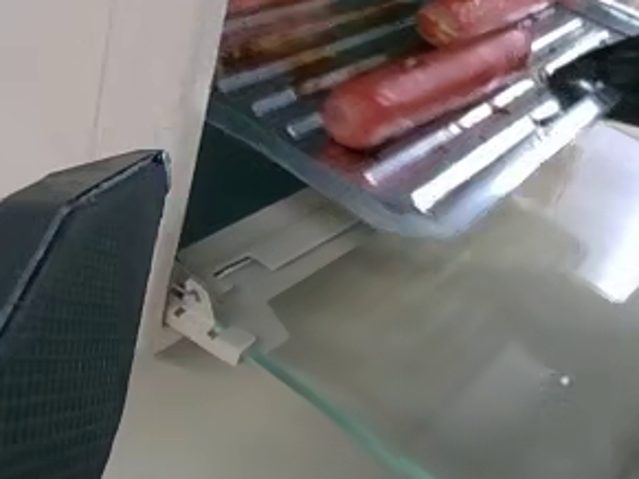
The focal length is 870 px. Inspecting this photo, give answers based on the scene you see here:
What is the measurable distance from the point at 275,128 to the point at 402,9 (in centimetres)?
12.4

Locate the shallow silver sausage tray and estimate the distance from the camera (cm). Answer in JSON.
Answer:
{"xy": [433, 150], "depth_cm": 25.8}

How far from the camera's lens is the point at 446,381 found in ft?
0.99

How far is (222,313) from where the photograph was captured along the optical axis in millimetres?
242

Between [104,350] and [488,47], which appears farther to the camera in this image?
[488,47]

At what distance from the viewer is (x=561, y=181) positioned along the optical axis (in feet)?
1.42

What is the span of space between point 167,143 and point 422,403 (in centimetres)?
13.7

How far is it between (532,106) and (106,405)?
0.783ft

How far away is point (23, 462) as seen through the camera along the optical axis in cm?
7.0

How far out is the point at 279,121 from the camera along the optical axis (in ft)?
0.81

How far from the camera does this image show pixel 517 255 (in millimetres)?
369

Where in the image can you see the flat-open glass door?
(565, 357)

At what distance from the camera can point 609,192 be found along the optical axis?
0.43 m

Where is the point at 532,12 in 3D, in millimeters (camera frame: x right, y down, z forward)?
(89, -95, 348)

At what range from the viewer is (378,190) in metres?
0.23

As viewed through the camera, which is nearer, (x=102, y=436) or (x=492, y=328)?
(x=102, y=436)

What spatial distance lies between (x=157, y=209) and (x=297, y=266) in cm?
18.1

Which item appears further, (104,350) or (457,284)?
(457,284)

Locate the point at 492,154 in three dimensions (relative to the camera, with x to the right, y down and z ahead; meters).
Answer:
(0.054, -0.026, 0.267)
